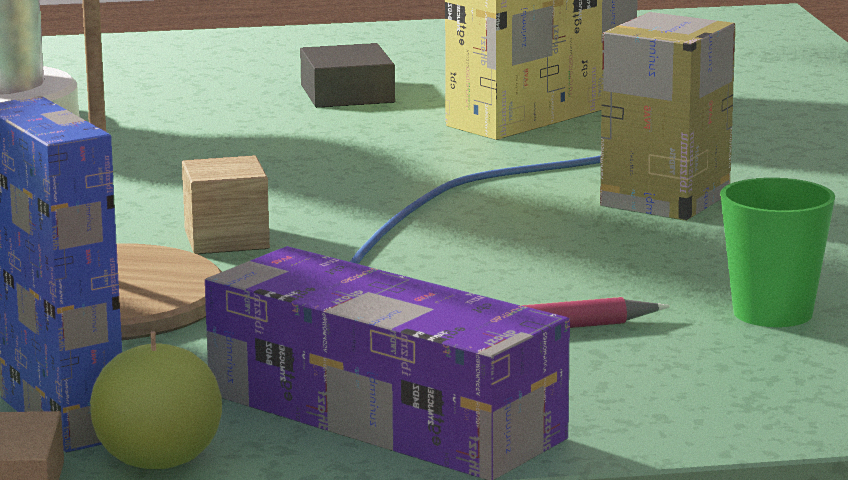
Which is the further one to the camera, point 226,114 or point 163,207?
point 226,114

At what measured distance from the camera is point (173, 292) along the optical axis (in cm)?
153.1

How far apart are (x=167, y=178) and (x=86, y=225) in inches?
20.08

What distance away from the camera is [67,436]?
1.327m

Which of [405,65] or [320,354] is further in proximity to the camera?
[405,65]

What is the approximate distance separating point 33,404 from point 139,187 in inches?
17.57

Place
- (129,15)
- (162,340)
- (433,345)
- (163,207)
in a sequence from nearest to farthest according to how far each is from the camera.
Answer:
(433,345) → (162,340) → (163,207) → (129,15)

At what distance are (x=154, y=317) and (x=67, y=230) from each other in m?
0.208

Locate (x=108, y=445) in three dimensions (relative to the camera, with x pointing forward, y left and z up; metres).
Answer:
(1.290, 0.166, -0.108)

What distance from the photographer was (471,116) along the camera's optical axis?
1908mm

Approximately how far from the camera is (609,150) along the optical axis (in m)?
1.718

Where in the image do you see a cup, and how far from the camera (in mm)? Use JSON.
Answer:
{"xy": [775, 247], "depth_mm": 1479}

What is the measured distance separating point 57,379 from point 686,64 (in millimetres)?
548

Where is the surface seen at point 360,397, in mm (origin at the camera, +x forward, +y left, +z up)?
(1332, 35, -86)

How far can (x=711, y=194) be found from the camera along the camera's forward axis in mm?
1730

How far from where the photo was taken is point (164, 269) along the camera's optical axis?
1.572 m

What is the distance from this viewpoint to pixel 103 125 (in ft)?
4.978

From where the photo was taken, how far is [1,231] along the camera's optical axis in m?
1.355
